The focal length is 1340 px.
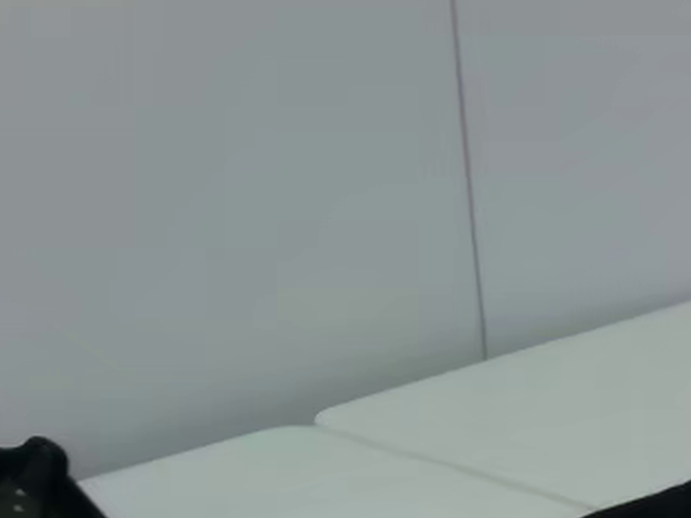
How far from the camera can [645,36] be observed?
1.054m

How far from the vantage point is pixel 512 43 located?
999 mm

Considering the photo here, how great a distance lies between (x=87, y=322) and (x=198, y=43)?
0.196 meters

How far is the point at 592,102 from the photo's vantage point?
1.039 metres

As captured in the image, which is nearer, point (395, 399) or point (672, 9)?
point (395, 399)

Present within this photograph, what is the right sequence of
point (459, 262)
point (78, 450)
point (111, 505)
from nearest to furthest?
1. point (111, 505)
2. point (78, 450)
3. point (459, 262)

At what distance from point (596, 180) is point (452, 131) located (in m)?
0.136

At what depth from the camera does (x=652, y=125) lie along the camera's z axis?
1.068 m

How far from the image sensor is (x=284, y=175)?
921 millimetres

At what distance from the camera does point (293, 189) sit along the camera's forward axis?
0.926 m

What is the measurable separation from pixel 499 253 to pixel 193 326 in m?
0.252

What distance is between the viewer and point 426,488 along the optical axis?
71.3 centimetres

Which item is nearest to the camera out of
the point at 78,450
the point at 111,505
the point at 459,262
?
the point at 111,505

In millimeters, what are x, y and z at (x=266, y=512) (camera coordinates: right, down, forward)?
(-42, 135, 703)

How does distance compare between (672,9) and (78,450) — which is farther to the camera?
(672,9)

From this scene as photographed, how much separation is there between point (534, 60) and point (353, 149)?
0.163m

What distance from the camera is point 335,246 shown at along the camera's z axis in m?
0.946

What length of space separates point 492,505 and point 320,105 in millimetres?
357

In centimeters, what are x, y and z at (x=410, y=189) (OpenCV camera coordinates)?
(4.7, -5.0, 97.2)

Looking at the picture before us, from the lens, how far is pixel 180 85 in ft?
2.888

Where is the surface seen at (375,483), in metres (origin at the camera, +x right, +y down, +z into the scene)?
(0.017, 0.124, 0.732)

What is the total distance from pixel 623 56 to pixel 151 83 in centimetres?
38.0
